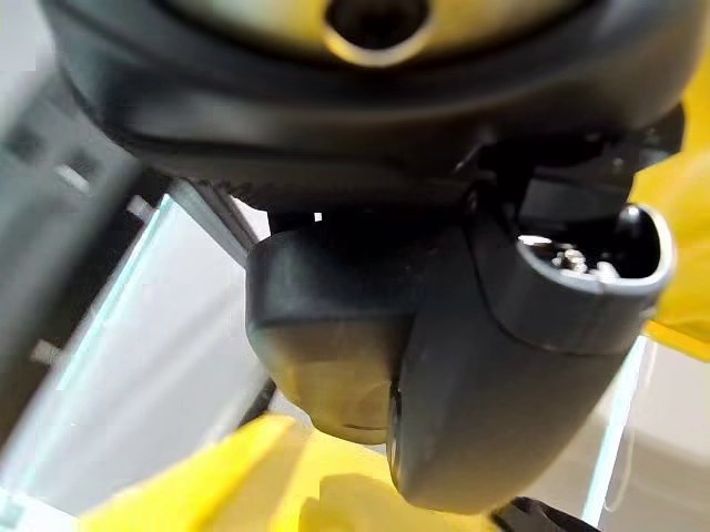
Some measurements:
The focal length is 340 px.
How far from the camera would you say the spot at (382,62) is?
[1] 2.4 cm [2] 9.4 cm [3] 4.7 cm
3

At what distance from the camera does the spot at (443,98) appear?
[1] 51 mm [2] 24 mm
1

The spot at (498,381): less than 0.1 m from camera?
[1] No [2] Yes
2

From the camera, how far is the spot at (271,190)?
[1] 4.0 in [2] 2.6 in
2

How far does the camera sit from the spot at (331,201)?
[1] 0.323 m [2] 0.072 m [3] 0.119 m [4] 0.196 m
2

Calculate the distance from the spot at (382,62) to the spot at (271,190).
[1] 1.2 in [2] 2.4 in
1

